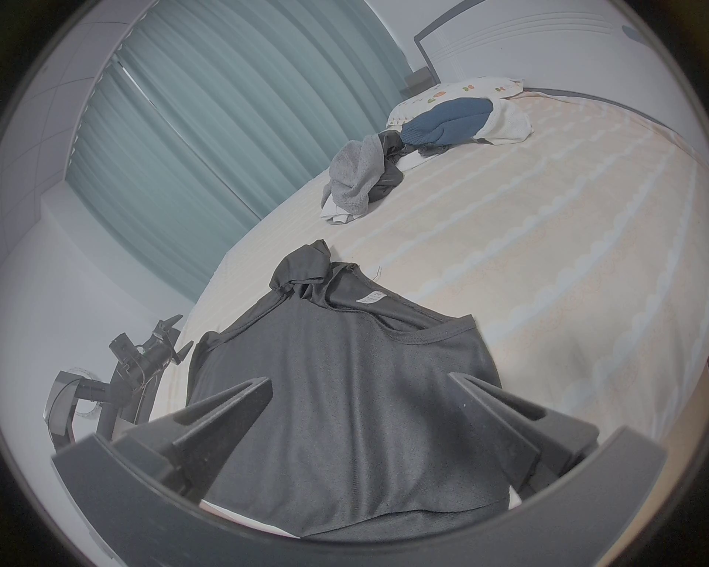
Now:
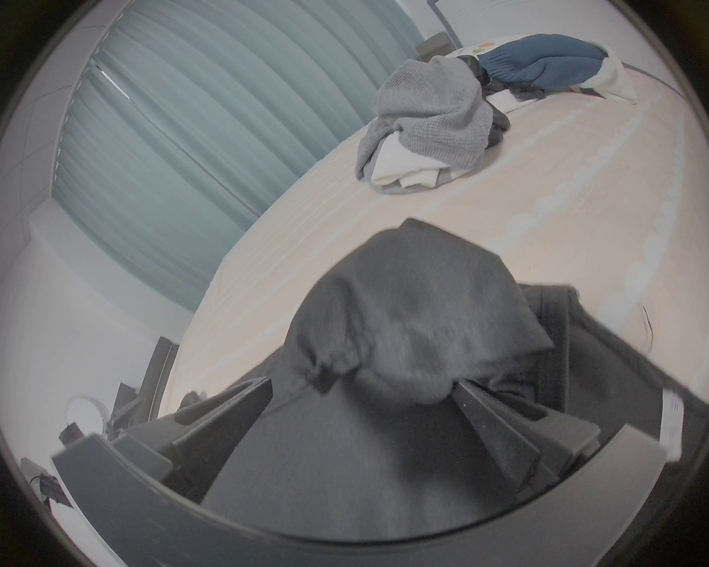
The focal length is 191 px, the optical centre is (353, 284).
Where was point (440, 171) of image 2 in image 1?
[348, 215]
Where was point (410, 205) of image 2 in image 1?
[334, 230]
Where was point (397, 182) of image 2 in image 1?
[331, 218]
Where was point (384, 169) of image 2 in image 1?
[326, 212]
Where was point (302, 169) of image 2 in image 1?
[299, 182]
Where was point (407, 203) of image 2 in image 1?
[334, 229]
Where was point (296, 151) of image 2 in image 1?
[295, 166]
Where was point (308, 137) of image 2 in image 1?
[305, 155]
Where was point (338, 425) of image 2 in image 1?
[286, 311]
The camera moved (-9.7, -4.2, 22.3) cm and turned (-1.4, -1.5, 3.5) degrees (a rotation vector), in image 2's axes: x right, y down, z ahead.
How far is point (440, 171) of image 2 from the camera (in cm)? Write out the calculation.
Same point in image 1: (348, 215)
Lens distortion: too large to triangulate
Depth by eye: about 16.4 cm
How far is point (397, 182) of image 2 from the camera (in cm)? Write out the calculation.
Same point in image 1: (331, 218)
Lens distortion: too large to triangulate
Depth by eye: about 20.0 cm
